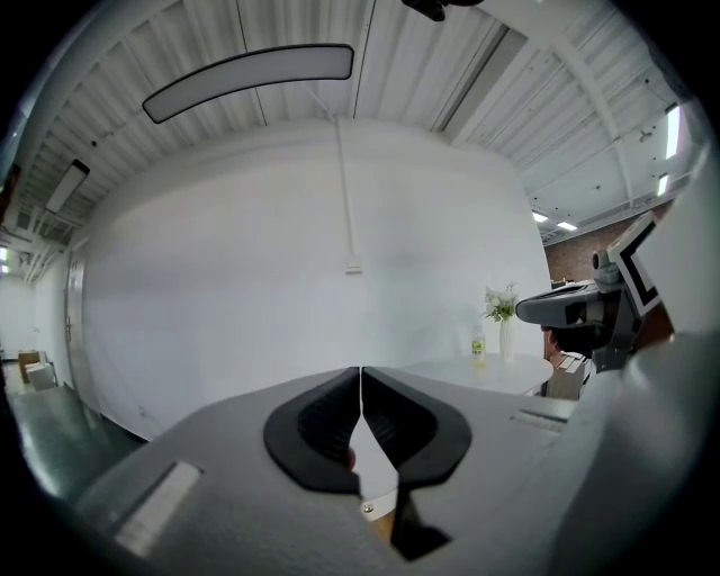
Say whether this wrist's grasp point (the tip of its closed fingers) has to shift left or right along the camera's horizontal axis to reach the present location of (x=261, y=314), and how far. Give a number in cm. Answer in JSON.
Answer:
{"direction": "left", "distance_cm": 50.9}

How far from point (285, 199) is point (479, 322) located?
4.685 ft

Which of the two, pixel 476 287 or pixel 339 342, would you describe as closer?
pixel 339 342

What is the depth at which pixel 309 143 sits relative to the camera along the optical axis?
96.3cm

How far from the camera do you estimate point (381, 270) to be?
909 millimetres

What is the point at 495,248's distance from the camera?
1.055 metres

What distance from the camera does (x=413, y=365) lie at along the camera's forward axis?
34.24 inches

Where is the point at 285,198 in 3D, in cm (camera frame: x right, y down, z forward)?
(-43.6, -52.4, 88.7)

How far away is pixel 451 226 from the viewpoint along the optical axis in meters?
1.014

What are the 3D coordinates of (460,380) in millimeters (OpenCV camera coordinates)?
(441, 408, 623)

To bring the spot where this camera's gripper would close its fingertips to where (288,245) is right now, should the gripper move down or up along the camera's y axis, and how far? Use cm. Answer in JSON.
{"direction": "up", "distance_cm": 27.7}

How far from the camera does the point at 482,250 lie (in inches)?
40.54

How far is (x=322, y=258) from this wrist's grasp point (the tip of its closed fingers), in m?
0.817

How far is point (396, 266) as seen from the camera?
0.924 m

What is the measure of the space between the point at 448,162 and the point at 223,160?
1737 millimetres

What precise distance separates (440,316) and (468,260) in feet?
1.424

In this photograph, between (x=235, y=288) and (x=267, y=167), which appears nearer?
(x=235, y=288)

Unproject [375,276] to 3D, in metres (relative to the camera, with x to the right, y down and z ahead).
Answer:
(0.084, -0.060, 0.900)

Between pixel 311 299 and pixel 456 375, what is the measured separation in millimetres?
798

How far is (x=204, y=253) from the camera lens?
781 mm

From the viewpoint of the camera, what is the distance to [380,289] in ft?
2.938

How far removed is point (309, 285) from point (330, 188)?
0.597m

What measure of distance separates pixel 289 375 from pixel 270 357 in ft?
0.441

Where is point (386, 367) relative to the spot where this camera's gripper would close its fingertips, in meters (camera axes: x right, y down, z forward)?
(0.136, 0.373, 0.740)

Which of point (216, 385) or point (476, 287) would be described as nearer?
point (216, 385)
